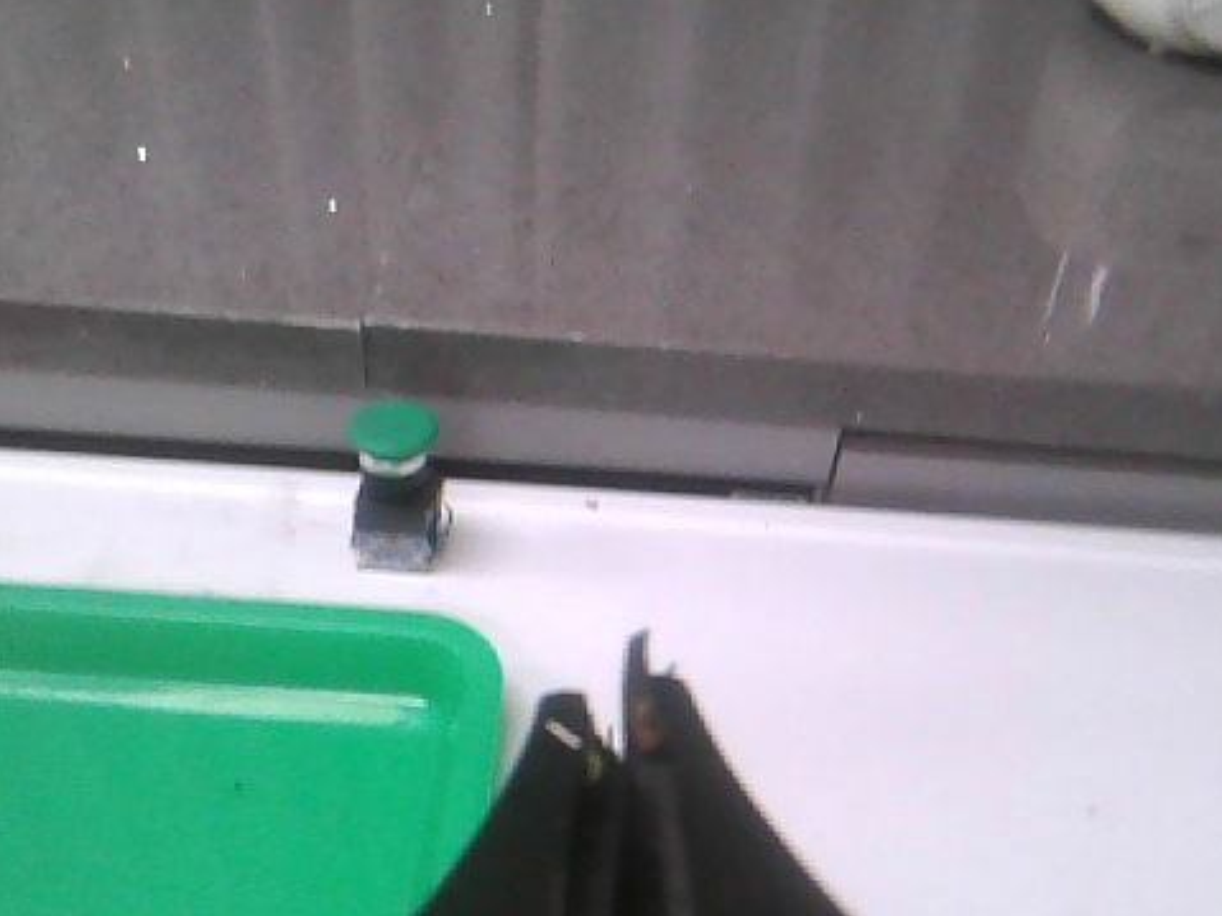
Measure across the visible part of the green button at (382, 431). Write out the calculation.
True size ≈ 3.7 cm
Opposite edges: (348, 431), (437, 431)
Size in the image = 437 − 348 = 89 px
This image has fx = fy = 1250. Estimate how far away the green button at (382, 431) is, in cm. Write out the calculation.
Depth = focal length × true size / size in the image = 1250 × 3.7 / 89 = 52.0 cm
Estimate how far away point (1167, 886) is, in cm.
46.6
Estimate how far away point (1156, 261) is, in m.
0.66
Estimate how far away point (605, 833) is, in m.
0.09
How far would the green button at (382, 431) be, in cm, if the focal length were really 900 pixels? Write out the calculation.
Depth = focal length × true size / size in the image = 900 × 3.7 / 89 = 37.4 cm
